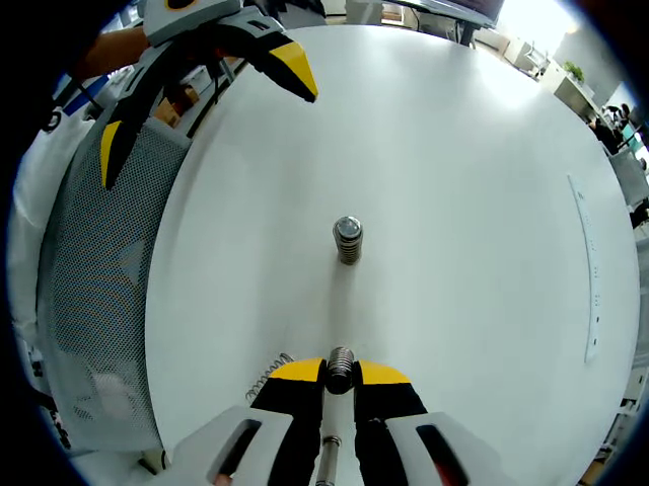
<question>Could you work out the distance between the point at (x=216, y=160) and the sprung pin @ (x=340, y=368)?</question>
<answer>23.0 centimetres</answer>
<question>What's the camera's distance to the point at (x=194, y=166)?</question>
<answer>19.5 centimetres</answer>
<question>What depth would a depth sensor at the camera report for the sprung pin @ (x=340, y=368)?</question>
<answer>10.0 centimetres</answer>
